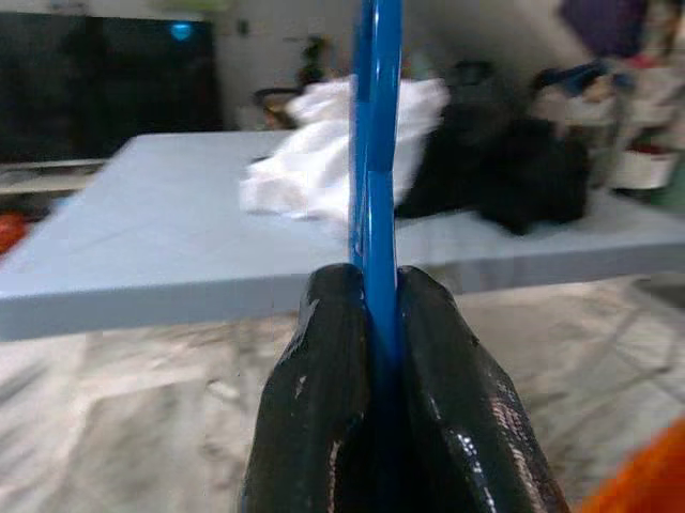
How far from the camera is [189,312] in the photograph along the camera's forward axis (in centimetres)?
36.9

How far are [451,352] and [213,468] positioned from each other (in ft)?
3.680

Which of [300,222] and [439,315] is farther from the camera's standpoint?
[300,222]

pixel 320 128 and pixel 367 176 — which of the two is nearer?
pixel 367 176

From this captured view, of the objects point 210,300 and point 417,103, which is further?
point 417,103

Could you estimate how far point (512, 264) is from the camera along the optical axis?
440 millimetres

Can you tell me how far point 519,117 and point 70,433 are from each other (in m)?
1.246

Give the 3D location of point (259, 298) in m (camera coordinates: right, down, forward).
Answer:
(-0.073, 0.040, 0.380)

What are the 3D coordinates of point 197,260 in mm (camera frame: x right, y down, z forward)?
(-131, 6, 389)

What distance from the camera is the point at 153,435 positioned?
110.0cm

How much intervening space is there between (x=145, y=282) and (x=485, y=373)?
1.119ft

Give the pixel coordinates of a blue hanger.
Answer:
(375, 140)

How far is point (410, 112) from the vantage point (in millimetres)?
539

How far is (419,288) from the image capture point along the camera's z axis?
7.9 cm

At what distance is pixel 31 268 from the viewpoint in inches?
14.16

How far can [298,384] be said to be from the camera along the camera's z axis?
61 millimetres

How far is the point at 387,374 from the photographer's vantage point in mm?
71
